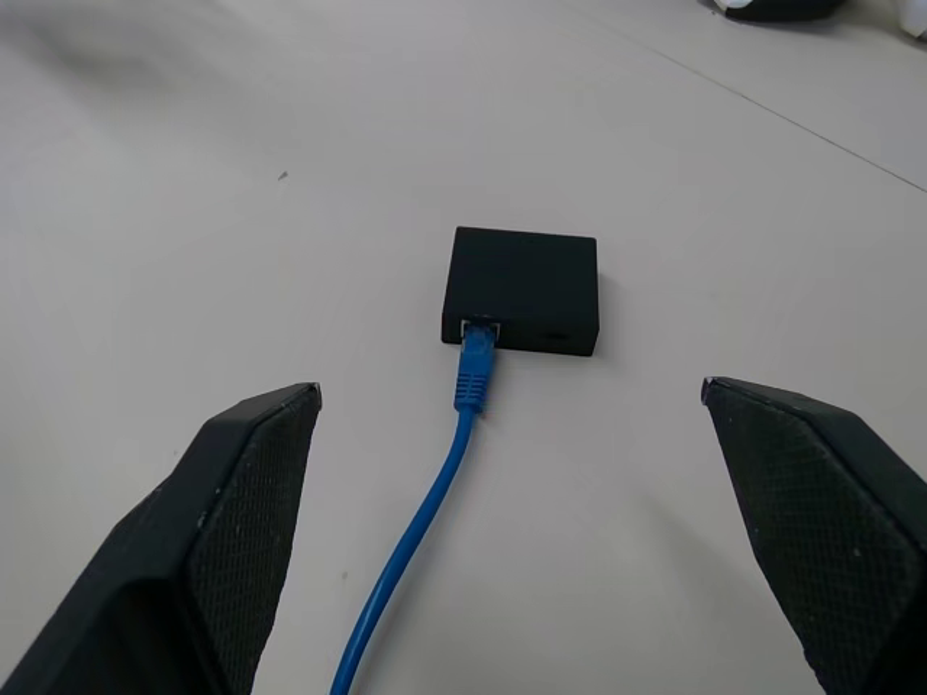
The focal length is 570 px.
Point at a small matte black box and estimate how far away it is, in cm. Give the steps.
Position in the image: (526, 283)
Edge pixels: (448, 283), (598, 297)
Apparent size = √((598 − 448)² + (297 − 283)²) = 151 px
Actual size ≈ 5.3 cm
Depth = focal length × actual size ÷ apparent size = 570 × 5.3 ÷ 151 = 20.0 cm
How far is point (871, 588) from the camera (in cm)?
6.2
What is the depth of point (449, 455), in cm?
17.2
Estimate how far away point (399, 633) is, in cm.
14.3
